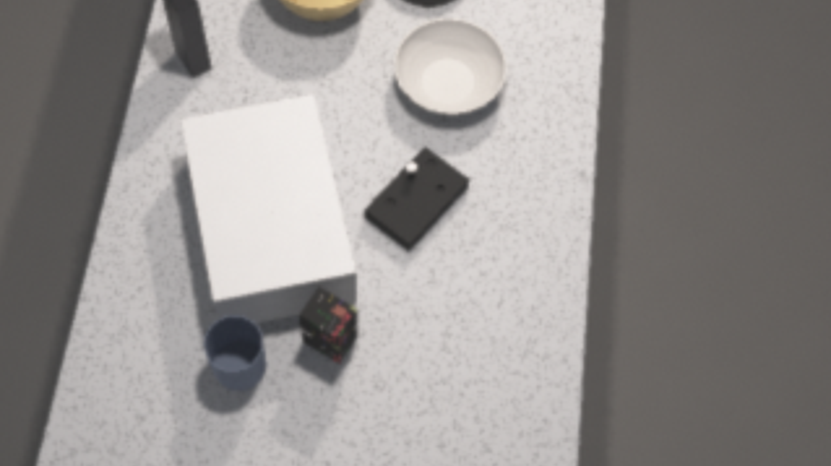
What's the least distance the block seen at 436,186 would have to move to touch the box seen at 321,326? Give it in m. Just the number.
0.105

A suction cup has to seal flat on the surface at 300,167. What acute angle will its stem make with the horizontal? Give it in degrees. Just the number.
90

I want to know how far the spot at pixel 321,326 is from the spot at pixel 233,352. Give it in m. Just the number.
0.115

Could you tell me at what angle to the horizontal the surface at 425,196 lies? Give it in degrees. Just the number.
2

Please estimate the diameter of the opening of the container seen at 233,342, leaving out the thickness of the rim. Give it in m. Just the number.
0.053

